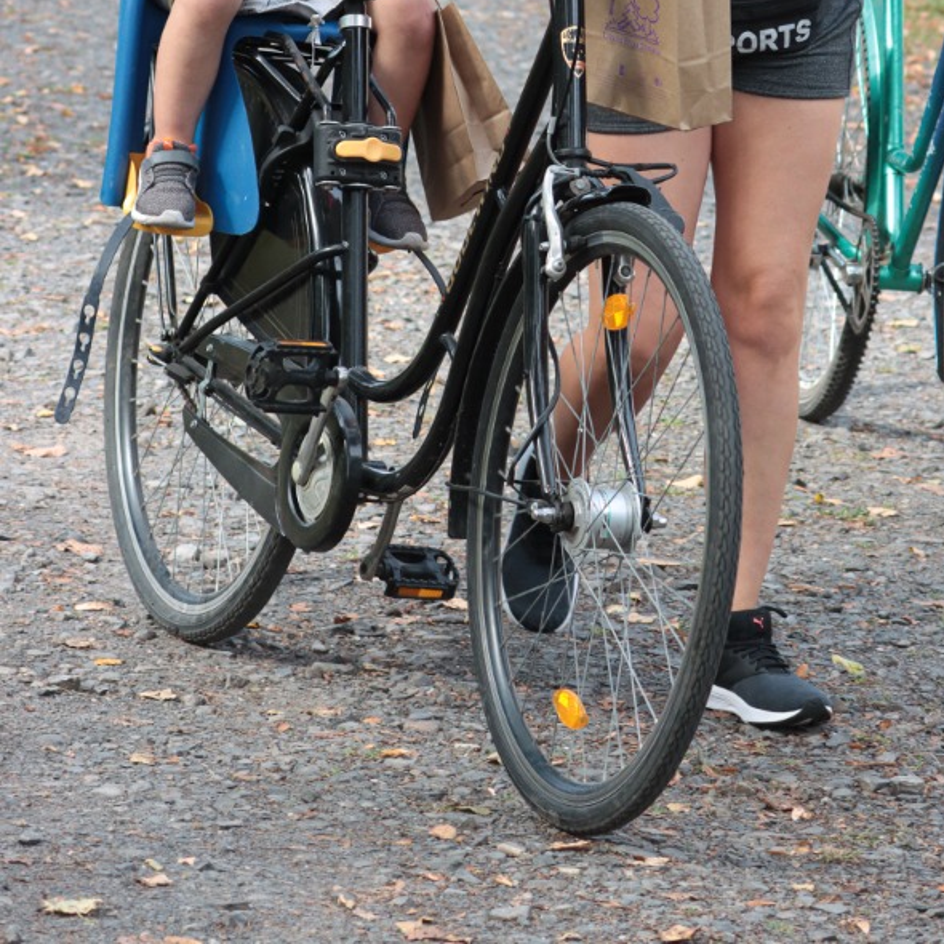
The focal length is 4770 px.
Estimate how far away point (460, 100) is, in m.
7.703
